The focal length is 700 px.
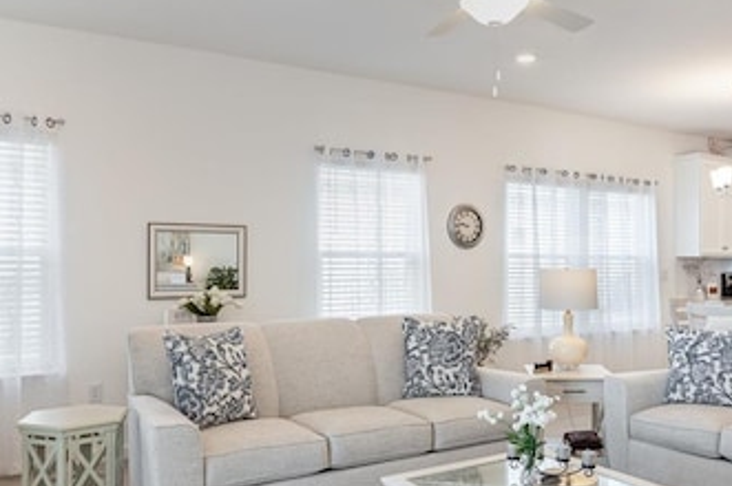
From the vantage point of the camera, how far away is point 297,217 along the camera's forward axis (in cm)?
539

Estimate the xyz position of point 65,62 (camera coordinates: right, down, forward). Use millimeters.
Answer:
(-1861, -1129, 4741)

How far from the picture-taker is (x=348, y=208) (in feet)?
18.2

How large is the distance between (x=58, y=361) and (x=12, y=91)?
1.68 metres

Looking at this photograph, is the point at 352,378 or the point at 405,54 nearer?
the point at 352,378

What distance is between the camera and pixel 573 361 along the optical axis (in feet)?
14.5

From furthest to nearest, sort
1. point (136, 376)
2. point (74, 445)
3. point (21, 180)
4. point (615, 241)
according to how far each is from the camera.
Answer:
1. point (615, 241)
2. point (21, 180)
3. point (136, 376)
4. point (74, 445)

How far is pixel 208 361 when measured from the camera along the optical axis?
3.60 m

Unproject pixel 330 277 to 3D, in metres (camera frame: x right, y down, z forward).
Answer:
(-0.25, 0.27, 5.44)

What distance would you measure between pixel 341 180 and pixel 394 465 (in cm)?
263

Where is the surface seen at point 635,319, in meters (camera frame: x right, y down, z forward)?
(2.77, 0.78, 6.85)

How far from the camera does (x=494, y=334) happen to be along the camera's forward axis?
5.36 metres

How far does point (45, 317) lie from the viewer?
4601 mm

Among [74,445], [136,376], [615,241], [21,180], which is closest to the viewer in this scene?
[74,445]

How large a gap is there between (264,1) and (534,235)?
133 inches

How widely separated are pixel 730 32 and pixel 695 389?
87.7 inches

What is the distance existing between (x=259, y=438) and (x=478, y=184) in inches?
139

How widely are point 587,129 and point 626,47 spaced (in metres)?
2.25

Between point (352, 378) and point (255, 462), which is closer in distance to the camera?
point (255, 462)

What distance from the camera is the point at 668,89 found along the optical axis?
18.3 ft

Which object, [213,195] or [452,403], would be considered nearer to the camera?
[452,403]

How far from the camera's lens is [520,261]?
6.27 meters

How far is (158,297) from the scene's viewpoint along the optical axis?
4947 mm
